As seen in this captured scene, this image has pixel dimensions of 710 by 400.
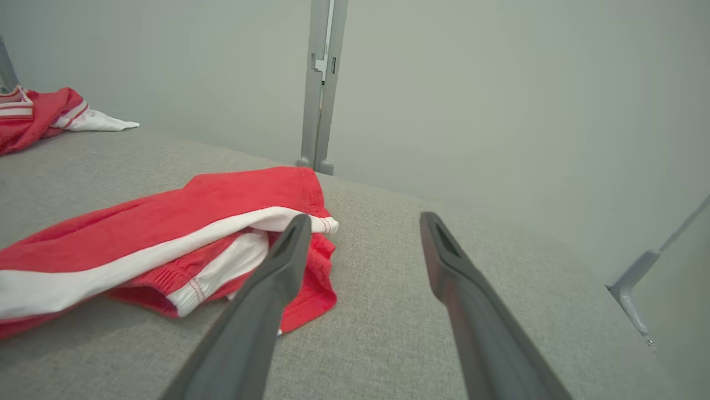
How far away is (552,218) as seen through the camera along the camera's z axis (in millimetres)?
721

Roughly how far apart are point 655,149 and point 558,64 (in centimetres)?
31.3

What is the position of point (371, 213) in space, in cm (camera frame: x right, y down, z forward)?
(2.3, 1.8, 36.5)

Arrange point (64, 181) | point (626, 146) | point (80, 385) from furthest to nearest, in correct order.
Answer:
point (626, 146)
point (64, 181)
point (80, 385)

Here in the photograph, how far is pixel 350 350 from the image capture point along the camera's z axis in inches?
8.08

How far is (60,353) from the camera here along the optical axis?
6.49 inches

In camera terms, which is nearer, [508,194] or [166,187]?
[166,187]

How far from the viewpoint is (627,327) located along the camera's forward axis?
11.63 inches

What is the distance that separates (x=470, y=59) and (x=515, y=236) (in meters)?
0.404

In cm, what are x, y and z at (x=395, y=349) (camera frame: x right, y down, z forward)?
(3.2, 11.7, 21.3)

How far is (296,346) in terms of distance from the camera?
0.199 meters

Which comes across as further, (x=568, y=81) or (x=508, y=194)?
(x=508, y=194)

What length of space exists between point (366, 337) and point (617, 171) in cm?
76.8

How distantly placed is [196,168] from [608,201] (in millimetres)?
911

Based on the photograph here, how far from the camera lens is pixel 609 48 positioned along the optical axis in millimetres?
523

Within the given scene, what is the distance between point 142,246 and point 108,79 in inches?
34.70

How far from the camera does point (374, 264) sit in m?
0.285

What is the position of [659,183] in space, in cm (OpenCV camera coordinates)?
(73.6, -4.2, 62.3)

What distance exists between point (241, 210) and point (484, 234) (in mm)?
320

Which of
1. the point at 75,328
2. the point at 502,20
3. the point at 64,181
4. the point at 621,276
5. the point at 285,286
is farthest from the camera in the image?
the point at 621,276

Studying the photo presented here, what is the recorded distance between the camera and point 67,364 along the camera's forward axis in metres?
0.161

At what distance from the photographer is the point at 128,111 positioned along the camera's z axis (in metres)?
0.797
